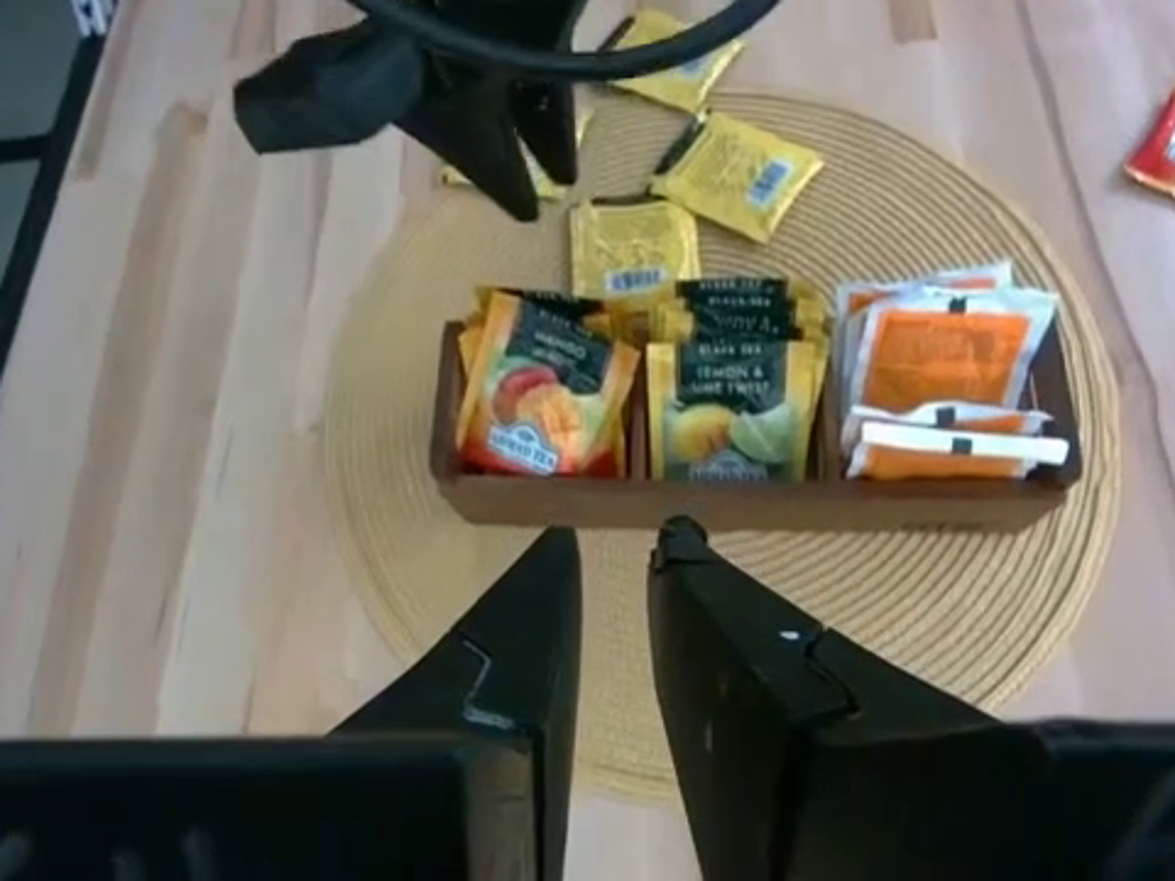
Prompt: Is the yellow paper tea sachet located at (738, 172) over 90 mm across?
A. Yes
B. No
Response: B. No

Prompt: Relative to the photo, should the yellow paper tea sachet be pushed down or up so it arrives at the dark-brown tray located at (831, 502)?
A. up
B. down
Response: B. down

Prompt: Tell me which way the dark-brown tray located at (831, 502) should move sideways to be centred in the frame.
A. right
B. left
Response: B. left

